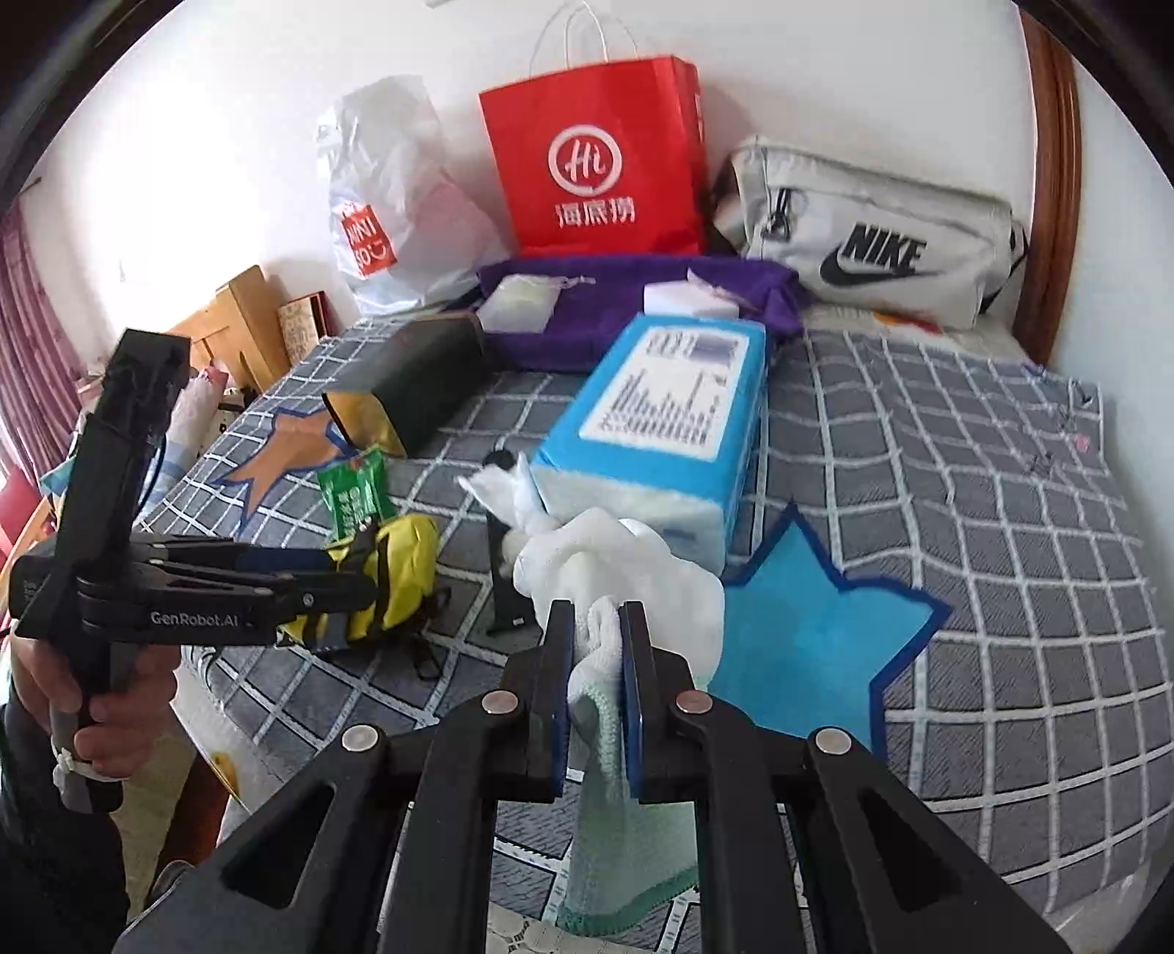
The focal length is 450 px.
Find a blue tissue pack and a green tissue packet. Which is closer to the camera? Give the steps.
Blue tissue pack: pixel (654, 442), depth ≈ 19.6 cm
Green tissue packet: pixel (352, 485), depth ≈ 28.9 cm
Comparison: 19.6 < 28.9
Closer to the camera: blue tissue pack
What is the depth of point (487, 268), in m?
0.485
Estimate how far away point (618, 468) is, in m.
0.189
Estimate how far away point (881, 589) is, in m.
0.174
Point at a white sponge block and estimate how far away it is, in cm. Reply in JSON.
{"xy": [670, 299], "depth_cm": 35.9}
